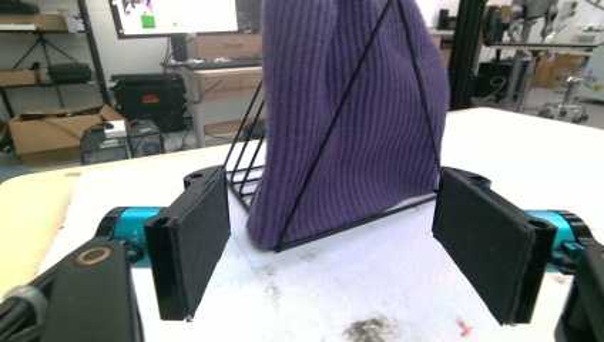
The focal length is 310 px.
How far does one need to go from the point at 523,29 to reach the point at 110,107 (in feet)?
12.986

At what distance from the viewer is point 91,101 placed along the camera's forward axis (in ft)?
8.651

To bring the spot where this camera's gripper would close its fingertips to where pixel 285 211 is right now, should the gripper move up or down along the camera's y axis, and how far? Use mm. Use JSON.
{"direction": "down", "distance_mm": 23}

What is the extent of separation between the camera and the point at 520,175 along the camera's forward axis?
0.370 metres

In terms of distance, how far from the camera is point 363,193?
0.906ft

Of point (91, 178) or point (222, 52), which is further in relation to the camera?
point (222, 52)

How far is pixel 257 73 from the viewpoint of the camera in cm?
152.5

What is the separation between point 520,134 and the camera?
523 millimetres

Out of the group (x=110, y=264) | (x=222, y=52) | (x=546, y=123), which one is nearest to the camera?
(x=110, y=264)

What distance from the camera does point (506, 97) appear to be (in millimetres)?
3402

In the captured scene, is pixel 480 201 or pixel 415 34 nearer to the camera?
pixel 480 201

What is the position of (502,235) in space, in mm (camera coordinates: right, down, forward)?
(48, 16, 74)

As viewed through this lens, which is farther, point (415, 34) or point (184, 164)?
point (184, 164)

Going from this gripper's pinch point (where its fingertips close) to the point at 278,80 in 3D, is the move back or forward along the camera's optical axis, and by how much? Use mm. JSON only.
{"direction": "forward", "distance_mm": 89}

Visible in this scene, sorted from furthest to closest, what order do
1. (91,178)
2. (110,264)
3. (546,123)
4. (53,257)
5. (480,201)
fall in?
1. (546,123)
2. (91,178)
3. (53,257)
4. (480,201)
5. (110,264)

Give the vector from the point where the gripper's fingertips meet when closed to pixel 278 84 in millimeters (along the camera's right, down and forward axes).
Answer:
(-25, -64, 89)

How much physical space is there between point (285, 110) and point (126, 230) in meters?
0.144

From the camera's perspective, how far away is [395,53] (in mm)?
245

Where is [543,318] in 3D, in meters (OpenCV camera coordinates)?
(0.144, 0.088, 0.183)

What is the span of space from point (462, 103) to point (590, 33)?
5.162m

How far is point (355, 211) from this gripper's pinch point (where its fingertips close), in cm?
16.4

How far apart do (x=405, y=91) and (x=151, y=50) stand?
9.965ft

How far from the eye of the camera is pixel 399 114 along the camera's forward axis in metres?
0.260

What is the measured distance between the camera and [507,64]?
10.866 ft

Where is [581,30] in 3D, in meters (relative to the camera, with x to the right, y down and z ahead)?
(4.279, -2.145, 4.713)

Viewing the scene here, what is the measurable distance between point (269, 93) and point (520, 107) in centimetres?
249.2

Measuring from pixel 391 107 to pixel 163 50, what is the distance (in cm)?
302.9
